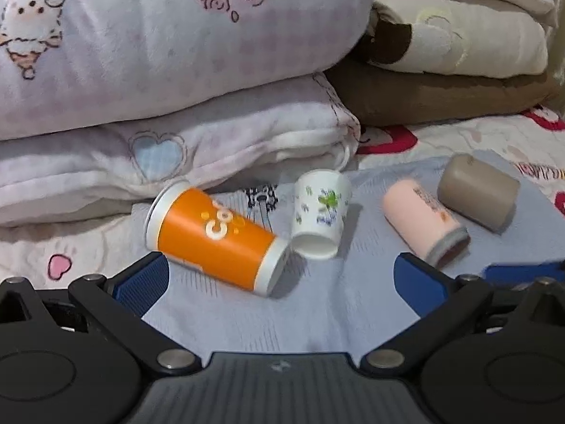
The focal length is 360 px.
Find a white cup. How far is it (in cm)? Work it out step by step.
Location: (321, 212)
Edge pixels: (315, 259), (325, 169)
Size in pixels = sqrt((325 - 315)^2 + (259 - 169)^2) = 91 px
True size ≈ 10.3 cm
Distance = focal length * true size / size in pixels = 360 * 10.3 / 91 = 40.7 cm
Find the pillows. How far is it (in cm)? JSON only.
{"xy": [130, 35], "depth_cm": 31.2}
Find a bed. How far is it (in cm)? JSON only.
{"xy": [11, 250], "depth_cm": 36.2}
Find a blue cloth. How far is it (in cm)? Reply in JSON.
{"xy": [321, 307], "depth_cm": 34.4}
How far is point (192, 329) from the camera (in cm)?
32.1
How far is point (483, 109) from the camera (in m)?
0.68
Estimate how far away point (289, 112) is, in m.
0.44
